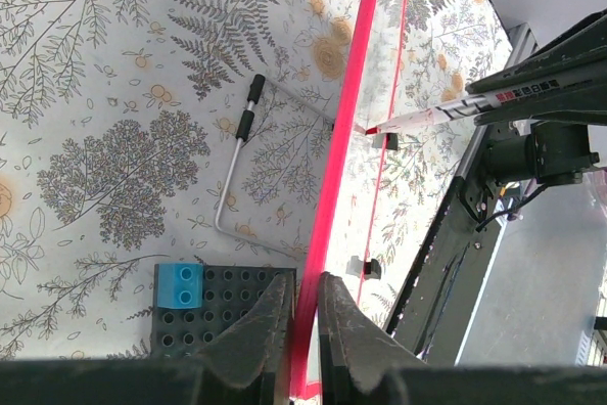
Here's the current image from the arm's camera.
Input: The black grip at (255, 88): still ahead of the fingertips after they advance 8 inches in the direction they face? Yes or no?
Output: Yes.
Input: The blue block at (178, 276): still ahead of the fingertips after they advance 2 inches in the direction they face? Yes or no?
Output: Yes.
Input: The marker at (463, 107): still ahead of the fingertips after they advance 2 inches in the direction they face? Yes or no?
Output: Yes.
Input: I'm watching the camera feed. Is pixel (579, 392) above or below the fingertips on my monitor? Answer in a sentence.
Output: In the photo, pixel (579, 392) is below the fingertips.
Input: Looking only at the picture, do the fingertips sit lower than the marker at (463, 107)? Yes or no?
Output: Yes.
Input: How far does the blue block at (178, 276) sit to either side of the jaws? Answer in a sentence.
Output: My estimate is 3.8 inches left.
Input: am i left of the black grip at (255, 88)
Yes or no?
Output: No.
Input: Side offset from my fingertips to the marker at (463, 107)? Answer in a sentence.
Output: I'd say 3.0 inches right.
